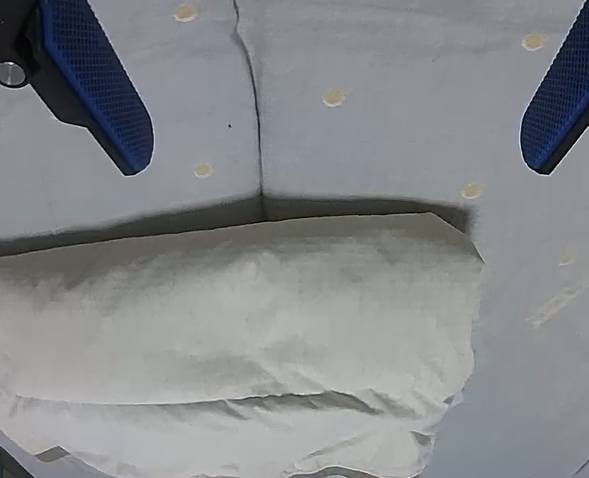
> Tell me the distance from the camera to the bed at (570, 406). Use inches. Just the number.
19.5
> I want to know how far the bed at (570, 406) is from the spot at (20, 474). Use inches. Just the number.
91.6
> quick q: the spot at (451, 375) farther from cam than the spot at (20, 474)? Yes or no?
no
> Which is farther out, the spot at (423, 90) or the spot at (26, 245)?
spot at (26, 245)
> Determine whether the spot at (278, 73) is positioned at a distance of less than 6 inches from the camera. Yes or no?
no
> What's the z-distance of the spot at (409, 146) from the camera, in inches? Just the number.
10.9
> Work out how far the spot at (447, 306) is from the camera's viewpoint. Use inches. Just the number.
10.8
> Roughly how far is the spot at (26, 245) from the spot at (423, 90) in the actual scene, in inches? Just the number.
12.5
